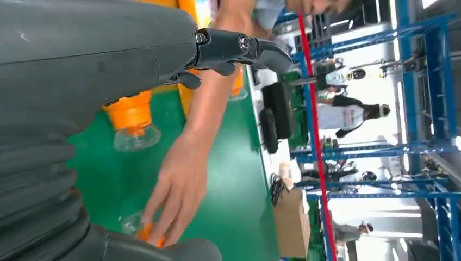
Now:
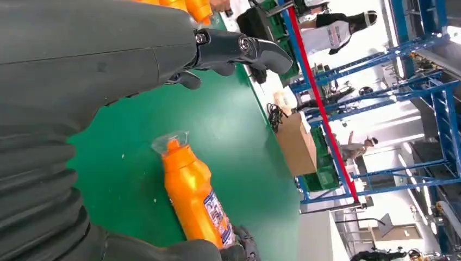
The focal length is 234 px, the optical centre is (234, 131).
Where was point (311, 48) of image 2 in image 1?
[324, 123]
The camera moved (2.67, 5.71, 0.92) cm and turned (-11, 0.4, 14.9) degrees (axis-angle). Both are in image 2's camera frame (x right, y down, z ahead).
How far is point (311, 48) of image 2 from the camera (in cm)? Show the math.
Same point in image 1: (324, 123)
Lens distortion: small
Without the rotation = (324, 123) rotated by (11, -0.4, -14.9) degrees = (314, 54)
Parallax in y = 54 - 48 = 6 px, too small to triangulate
Depth ≈ 228.4 cm
